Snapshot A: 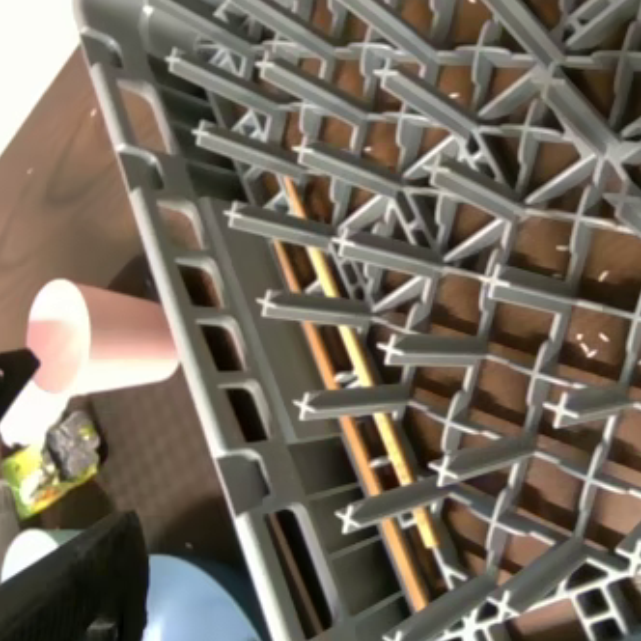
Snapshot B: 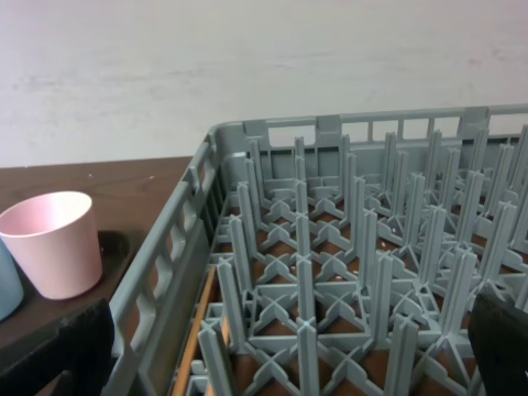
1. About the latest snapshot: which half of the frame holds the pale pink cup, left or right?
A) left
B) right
A)
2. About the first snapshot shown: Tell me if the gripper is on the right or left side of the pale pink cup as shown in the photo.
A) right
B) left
A)
